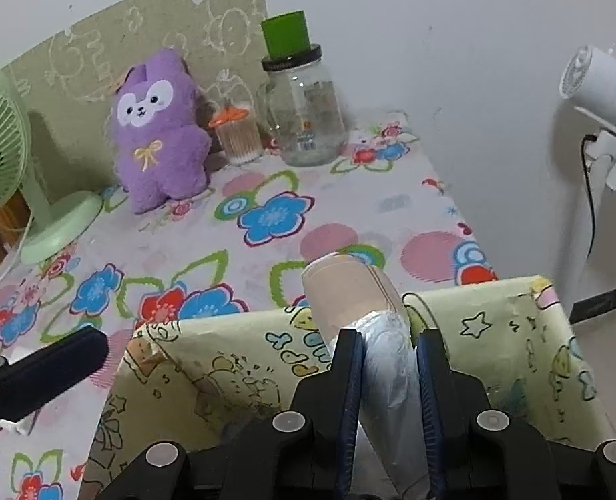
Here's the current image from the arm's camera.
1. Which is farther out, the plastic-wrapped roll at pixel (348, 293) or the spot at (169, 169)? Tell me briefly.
It's the spot at (169, 169).
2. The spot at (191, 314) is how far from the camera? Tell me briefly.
Around 35.0 centimetres.
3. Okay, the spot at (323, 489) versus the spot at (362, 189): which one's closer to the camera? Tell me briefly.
The spot at (323, 489) is nearer.
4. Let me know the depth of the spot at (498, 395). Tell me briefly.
It's 19.2 centimetres away.
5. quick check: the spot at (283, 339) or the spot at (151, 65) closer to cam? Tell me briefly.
The spot at (283, 339) is in front.
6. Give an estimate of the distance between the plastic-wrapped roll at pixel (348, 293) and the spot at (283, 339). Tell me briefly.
Looks like 5.1 centimetres.
